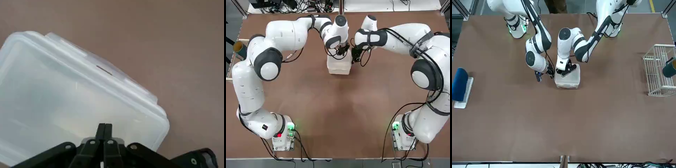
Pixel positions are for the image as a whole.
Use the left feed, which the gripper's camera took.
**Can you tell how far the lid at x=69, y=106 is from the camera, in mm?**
about 260 mm

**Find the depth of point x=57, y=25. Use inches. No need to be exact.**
about 11 in

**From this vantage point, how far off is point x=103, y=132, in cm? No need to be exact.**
about 13 cm

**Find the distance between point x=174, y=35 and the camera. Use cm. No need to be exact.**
about 29 cm

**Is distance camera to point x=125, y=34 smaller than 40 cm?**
yep

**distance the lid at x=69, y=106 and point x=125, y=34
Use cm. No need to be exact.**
about 18 cm

